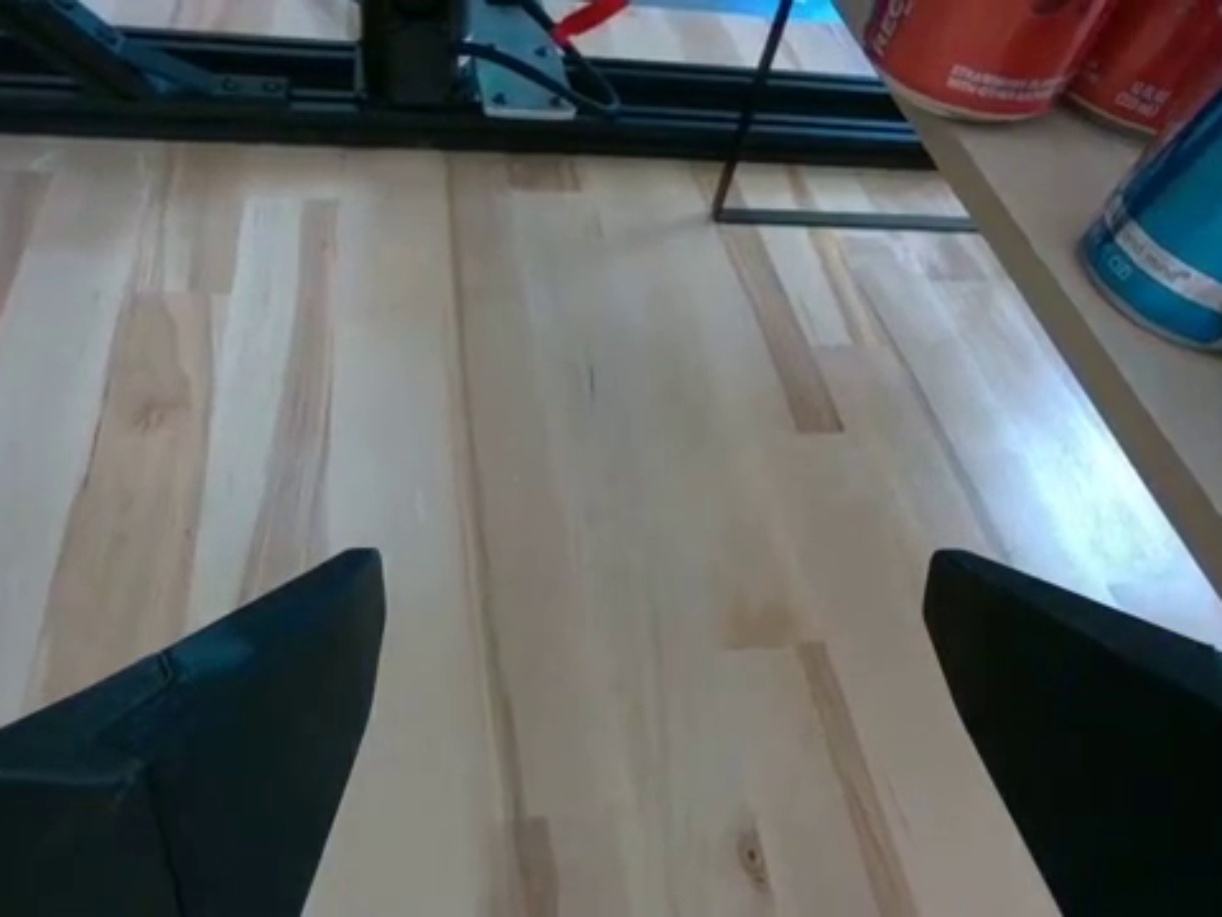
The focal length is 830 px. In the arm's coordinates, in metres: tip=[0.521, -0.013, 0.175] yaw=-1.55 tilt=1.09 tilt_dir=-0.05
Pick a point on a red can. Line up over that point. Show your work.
Red can: at (1172, 42)
Where the gripper would land: (559, 908)
Gap right in the picture ≈ 0.159 m
Gap up in the picture ≈ 0.191 m
Picture right, in the arm's axes = (cos(yaw), sin(yaw)) = (cos(-1.55), sin(-1.55)) = (0.021, -1.000)
Picture up, in the arm's axes = (-sin(yaw), cos(yaw)) = (1.000, 0.021)
Move = gap right × picture right + gap up × picture up = 0.159 × (0.021, -1.000) + 0.191 × (1.000, 0.021) = (0.194, -0.155) m
New position = tip + move = (0.521, -0.013) + (0.194, -0.155) = (0.715, -0.168) m
Length of the move = √(0.194² + (-0.155)²) = 0.248 m
Already lined up (within 0.02 m)? 0.248 ≥ 0.02, so no
